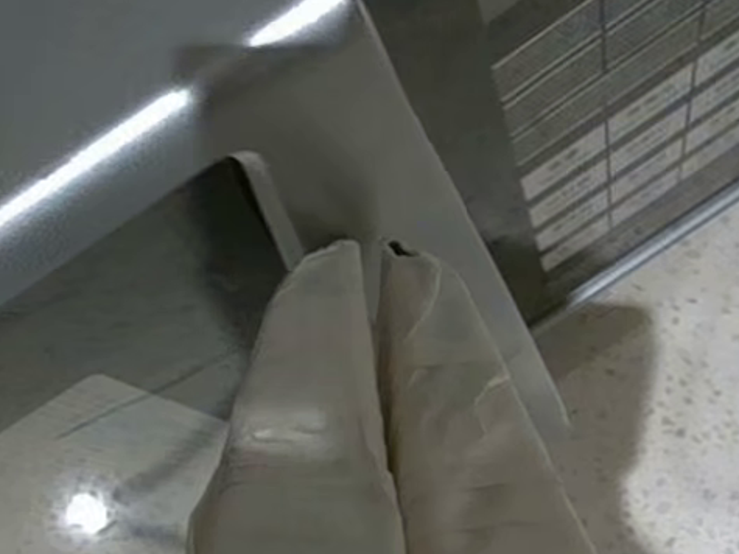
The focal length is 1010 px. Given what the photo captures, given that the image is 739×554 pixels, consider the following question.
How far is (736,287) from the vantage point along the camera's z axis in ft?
1.13

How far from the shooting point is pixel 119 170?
10.3cm

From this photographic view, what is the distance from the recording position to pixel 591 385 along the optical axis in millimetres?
349

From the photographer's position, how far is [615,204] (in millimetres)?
271

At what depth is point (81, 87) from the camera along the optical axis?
10.1 centimetres

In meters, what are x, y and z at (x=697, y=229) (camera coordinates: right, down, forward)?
(0.111, -0.016, 0.353)

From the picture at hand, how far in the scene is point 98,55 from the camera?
0.10 meters

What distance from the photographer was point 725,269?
34.8 cm

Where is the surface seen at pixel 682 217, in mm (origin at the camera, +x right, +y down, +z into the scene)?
(96, -18, 322)

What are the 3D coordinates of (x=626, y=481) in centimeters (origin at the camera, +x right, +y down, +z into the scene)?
(8.5, 6.9, 33.8)

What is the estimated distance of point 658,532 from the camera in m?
0.33

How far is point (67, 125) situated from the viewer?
0.10m
